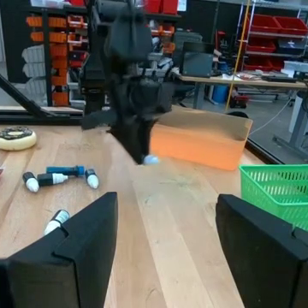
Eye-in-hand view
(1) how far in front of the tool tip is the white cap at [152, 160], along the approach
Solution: Approximately 36.1 centimetres.
